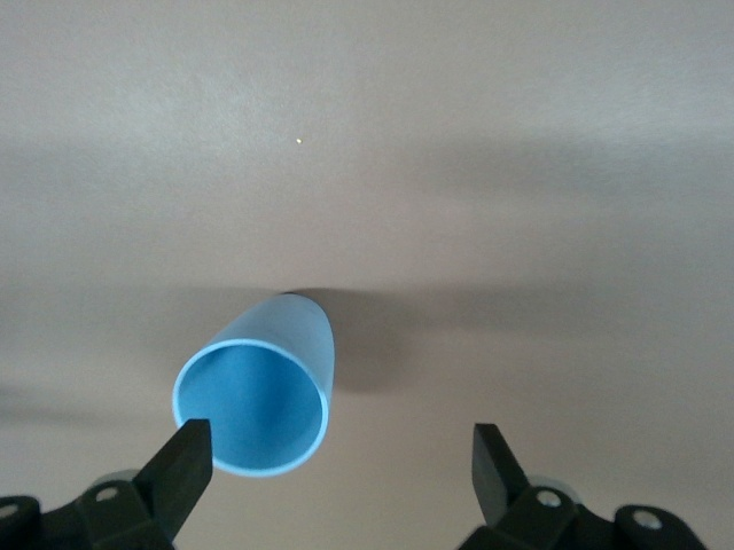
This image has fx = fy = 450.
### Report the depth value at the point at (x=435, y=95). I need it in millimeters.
About 270 millimeters

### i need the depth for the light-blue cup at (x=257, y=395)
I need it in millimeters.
About 288 millimeters

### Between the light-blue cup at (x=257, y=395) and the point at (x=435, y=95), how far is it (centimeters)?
About 22.0 centimeters

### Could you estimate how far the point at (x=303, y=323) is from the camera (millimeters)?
About 262 millimeters

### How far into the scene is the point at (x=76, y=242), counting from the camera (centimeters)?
About 30.7 centimeters

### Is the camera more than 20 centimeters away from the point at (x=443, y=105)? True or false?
True

